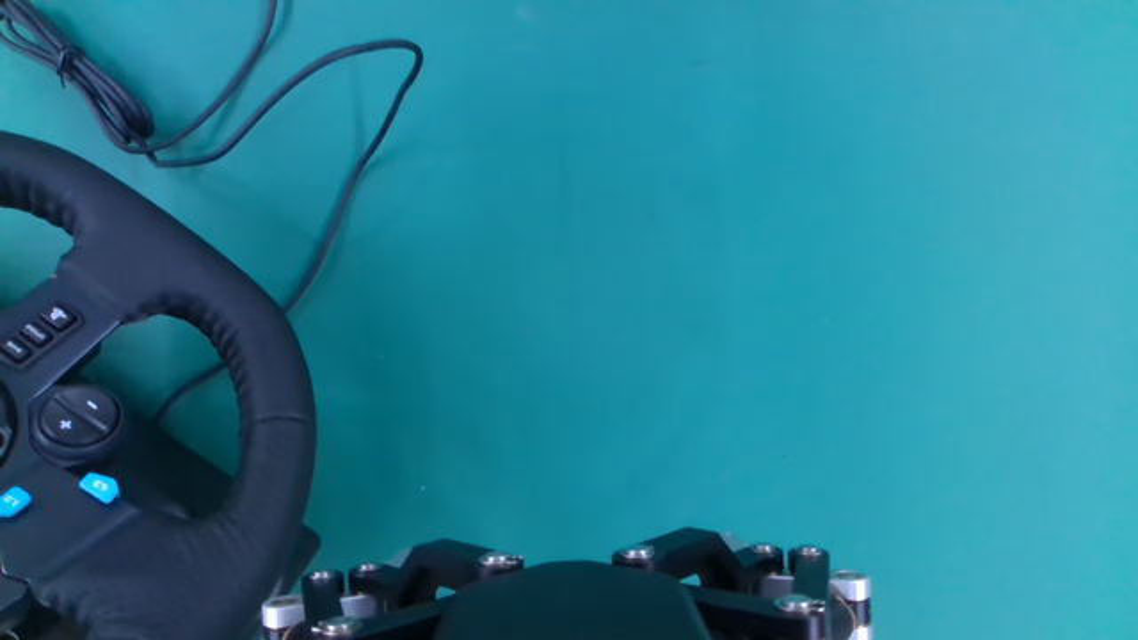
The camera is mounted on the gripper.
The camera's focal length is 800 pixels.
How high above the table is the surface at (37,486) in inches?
Its height is 6.2 in.

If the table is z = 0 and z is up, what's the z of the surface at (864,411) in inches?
It's 0.0 in up.

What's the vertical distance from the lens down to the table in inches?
The camera is at 17.6 in.

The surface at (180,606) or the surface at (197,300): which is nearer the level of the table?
The surface at (197,300) is lower.

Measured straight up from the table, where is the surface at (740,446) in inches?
It's 0.0 in up.

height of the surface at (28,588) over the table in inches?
Its height is 6.9 in.

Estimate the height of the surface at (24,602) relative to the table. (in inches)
It's 7.0 in up.

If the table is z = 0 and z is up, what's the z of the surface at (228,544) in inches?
It's 6.0 in up.

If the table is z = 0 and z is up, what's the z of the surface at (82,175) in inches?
It's 3.8 in up.

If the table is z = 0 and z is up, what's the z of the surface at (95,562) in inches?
It's 6.5 in up.

